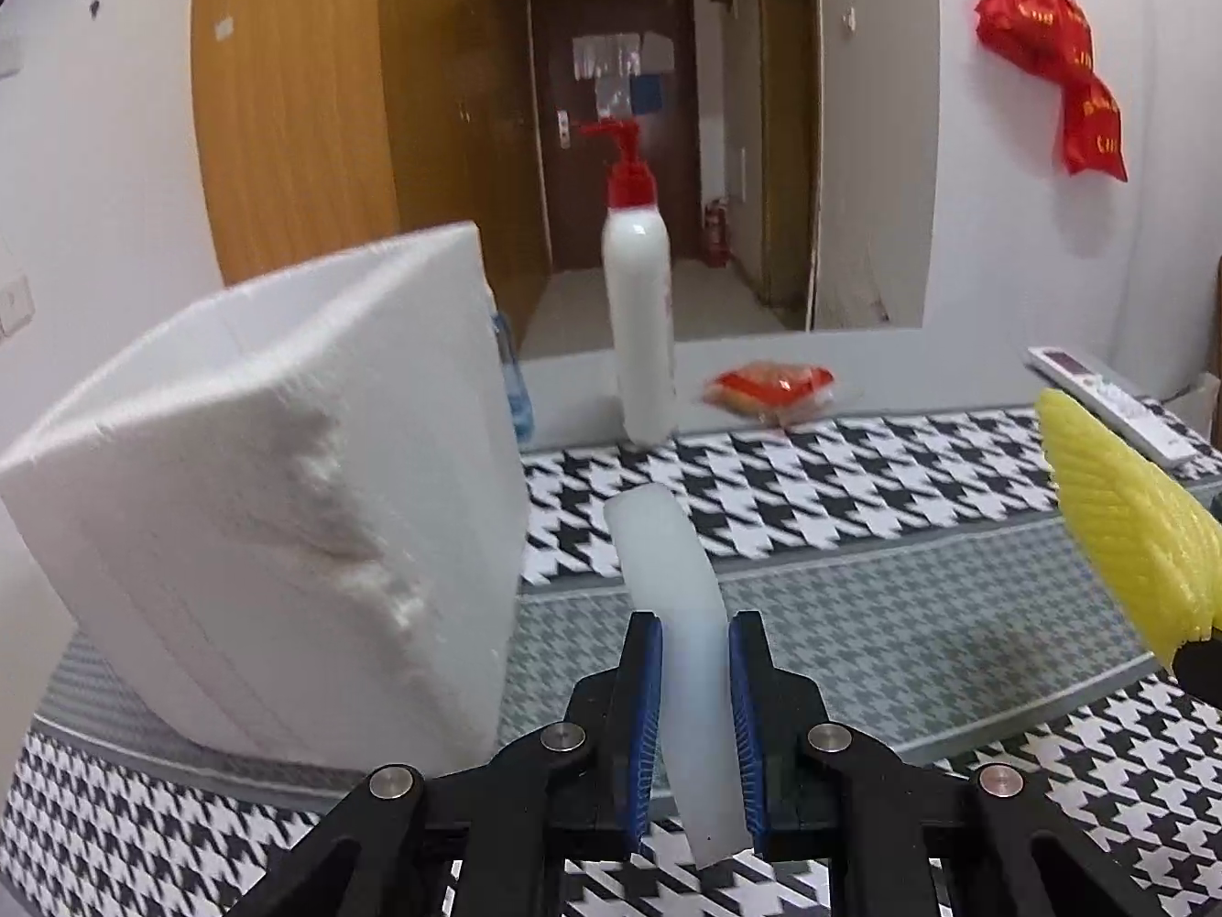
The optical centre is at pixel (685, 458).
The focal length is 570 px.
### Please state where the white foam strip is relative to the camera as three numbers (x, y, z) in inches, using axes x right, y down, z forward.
(-0.3, 0.9, 5.7)

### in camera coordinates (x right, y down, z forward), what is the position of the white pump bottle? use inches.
(-1.2, -3.5, 12.2)

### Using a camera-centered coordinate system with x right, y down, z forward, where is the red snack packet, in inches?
(2.1, -2.5, 14.7)

